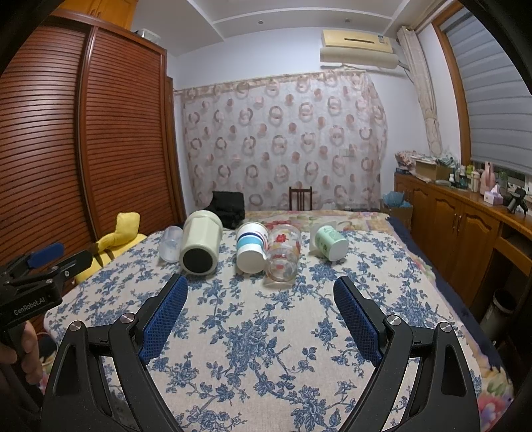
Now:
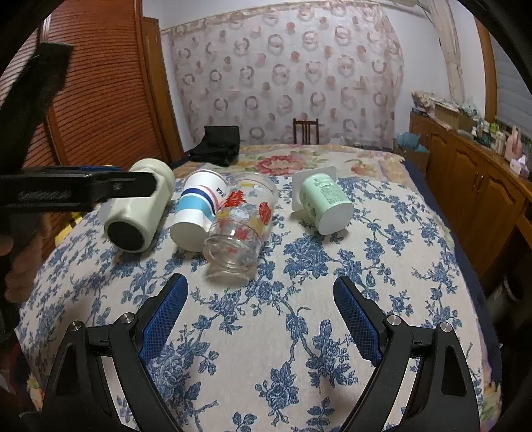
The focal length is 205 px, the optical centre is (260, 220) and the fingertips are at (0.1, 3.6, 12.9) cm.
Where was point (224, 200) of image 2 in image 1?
[272, 240]
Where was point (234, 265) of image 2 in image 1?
[282, 277]
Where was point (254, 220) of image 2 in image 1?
[295, 249]
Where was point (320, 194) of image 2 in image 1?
[328, 236]
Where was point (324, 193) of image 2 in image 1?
[330, 236]
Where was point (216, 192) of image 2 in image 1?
[264, 236]
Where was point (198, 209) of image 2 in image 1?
[257, 244]
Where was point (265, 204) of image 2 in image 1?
[298, 242]
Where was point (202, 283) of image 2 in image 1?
[262, 288]
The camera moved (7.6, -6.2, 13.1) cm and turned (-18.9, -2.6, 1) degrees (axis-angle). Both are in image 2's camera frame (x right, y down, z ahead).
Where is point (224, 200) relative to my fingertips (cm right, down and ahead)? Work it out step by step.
Match in image 1: (272, 240)
Lens distortion: small
Corrected for the turn = (272, 240) rotated by (18.9, 2.6, -1) degrees = (282, 171)
Parallax in x = 282 - 224 = 58 px
Pixels from centre = 282 - 260 = 22 px
Depth = (focal length × move right - pixels from centre × move ahead) / parallax = (205 × 7.6 - 22 × 13.1) / 58 = (1558 - 288.2) / 58 = 1269.8 / 58 = 21.9 cm
Right of the camera = (x - centre x) × depth / focal length = (224 - 260) × 21.9 / 205 = -3.8 cm
Down from the camera = (y - centre y) × depth / focal length = (200 - 220) × 21.9 / 205 = -2.1 cm
Offset = (right, down, depth) - fingertips = (-3.8, -2.1, 21.9) - (0.1, 3.6, 12.9) = (-3.9, -5.7, 9.0) cm
Would the fingertips close on that exact spot? no
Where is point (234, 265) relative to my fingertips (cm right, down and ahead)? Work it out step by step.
Match in image 1: (282, 277)
Lens distortion: small
Corrected for the turn = (282, 277) rotated by (18.9, 2.6, -1) degrees = (291, 208)
Parallax in x = 291 - 234 = 57 px
Pixels from centre = 291 - 260 = 31 px
Depth = (focal length × move right - pixels from centre × move ahead) / parallax = (205 × 7.6 - 31 × 13.1) / 57 = (1558 - 406.1) / 57 = 1151.9 / 57 = 20.2 cm
Right of the camera = (x - centre x) × depth / focal length = (234 - 260) × 20.2 / 205 = -2.6 cm
Down from the camera = (y - centre y) × depth / focal length = (265 - 220) × 20.2 / 205 = 4.4 cm
Offset = (right, down, depth) - fingertips = (-2.6, 4.4, 20.2) - (0.1, 3.6, 12.9) = (-2.7, 0.8, 7.3) cm
Would the fingertips close on that exact spot? no
